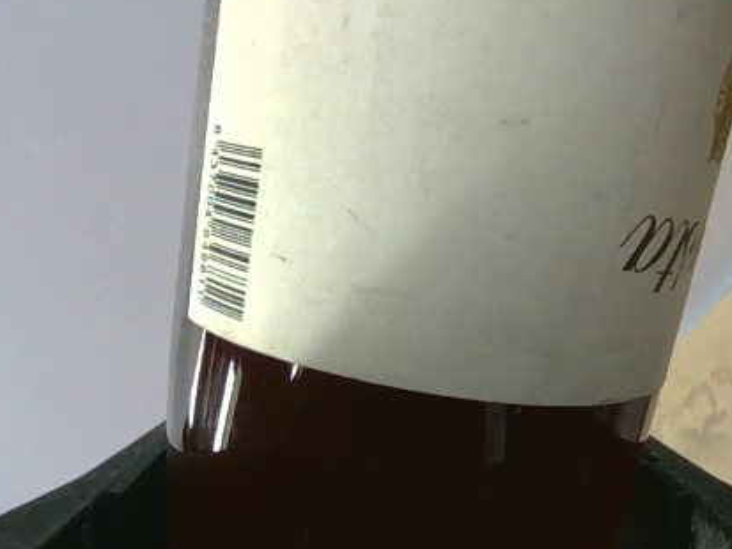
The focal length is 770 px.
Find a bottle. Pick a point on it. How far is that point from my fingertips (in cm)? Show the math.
Where the fingertips would meet: pixel (399, 435), depth ≈ 15.0 cm
Bottle: pixel (474, 77), depth ≈ 8.1 cm
Forward = object depth − fingertip depth = 8.1 − 15.0 = -6.9 cm
Right of the fingertips ≈ 0.9 cm
Down from the fingertips ≈ -4.5 cm
Total distance = √(forward² + right² + down²) = √((-6.9)² + 0.9² + (-4.5)²) = 8.3 cm
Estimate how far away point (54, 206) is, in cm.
39.6
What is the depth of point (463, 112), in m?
0.082
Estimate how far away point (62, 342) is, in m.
0.491
